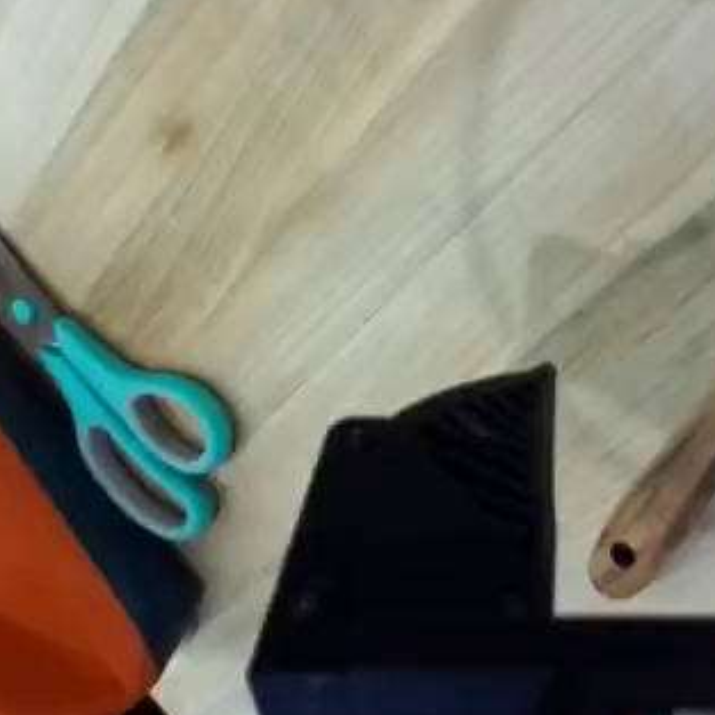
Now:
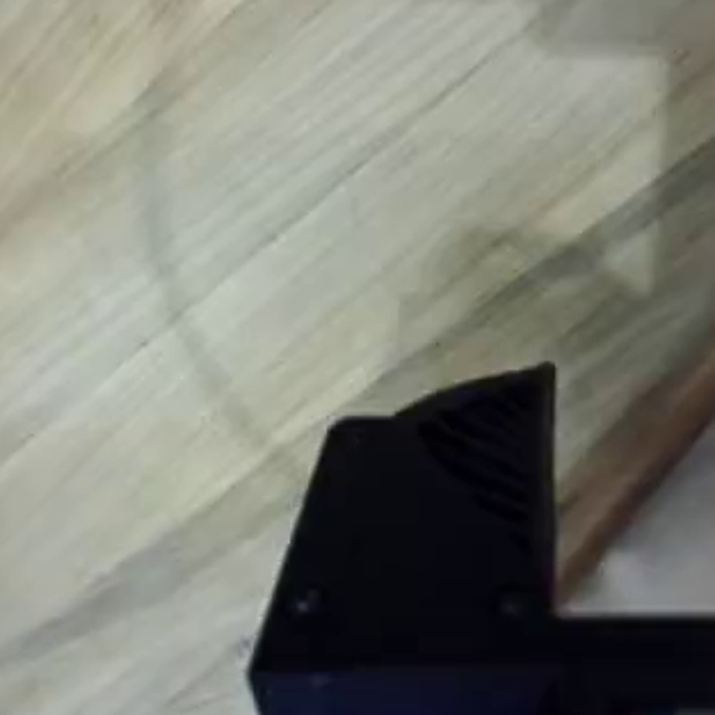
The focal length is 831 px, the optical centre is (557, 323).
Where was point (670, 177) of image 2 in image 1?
out of view
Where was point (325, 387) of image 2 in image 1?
[497, 350]
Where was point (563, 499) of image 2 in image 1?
[685, 444]
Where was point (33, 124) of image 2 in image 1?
[293, 160]
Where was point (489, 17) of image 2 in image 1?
[607, 52]
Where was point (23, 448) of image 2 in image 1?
[288, 400]
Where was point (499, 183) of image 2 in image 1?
[621, 182]
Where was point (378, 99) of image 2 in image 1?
[527, 123]
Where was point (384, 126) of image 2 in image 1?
[533, 143]
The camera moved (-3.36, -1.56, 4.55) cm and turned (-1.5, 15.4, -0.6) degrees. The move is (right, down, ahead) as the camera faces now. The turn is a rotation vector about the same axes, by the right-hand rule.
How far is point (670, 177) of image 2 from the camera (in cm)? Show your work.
In image 1: out of view, so can't triangulate
Depth ≈ 19.6 cm
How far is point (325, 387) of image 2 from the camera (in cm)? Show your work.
In image 1: (497, 350)
Lens distortion: small
Without the rotation = (497, 350) rotated by (1.5, -15.4, 0.6) degrees = (262, 327)
Disparity in x = 262 − 325 = -63 px
Pixels from centre = 262 − 557 = -295 px
Depth = (focal length × move right − pixels from centre × move ahead) ÷ disparity = (831 × (-3.36) − (-295) × 4.55) ÷ (-63) = (-2792.16 − (-1342.25)) ÷ (-63) = -1449.91 ÷ (-63) = 23.0 cm
